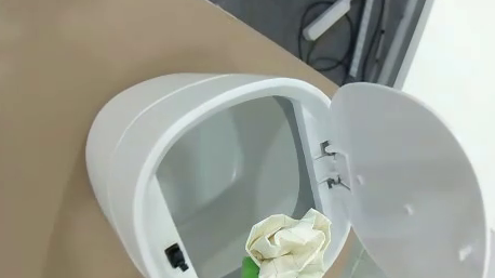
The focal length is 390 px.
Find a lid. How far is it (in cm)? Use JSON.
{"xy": [414, 200], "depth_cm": 17.1}
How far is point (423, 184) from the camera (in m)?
0.161
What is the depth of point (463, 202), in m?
0.139
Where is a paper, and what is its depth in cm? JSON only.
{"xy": [286, 247], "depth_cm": 12.4}
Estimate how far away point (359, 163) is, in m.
0.204
